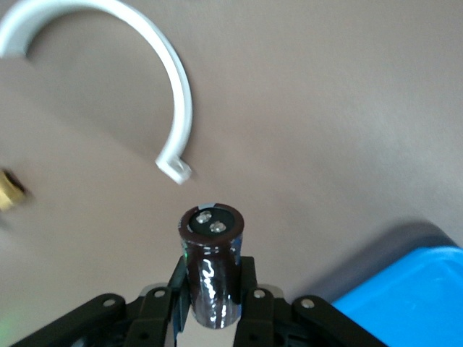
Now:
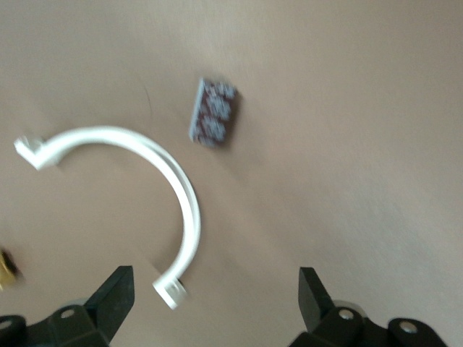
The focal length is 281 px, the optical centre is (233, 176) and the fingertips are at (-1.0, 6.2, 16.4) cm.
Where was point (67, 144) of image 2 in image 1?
[24, 22]
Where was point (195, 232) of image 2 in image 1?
[187, 102]
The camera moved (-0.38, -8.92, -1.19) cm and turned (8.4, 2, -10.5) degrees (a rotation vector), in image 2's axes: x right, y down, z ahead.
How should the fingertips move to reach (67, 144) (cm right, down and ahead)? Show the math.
Match in image 1: (24, 22)
Lens distortion: small
Without the rotation = (24, 22) rotated by (-8.4, -2, 10.5) degrees = (52, 35)
Disparity in y = 35 - 144 = -109 px
Pixels from centre = 35 - 176 = -141 px
Depth = (focal length * move down - pixels from centre * move ahead) / disparity = (281 * (-8.92) - (-141) * (-1.19)) / (-109) = (-2506.52 - 167.79) / (-109) = -2674.31 / (-109) = 24.5 cm
Right of the camera ~ -14.6 cm
Down from the camera ~ -2.8 cm
From the fingertips = (right, down, depth) - fingertips = (-14.6, -2.8, 24.5) - (-1.0, 6.2, 16.4) = (-13.6, -9.0, 8.1) cm
Between the fingers? no
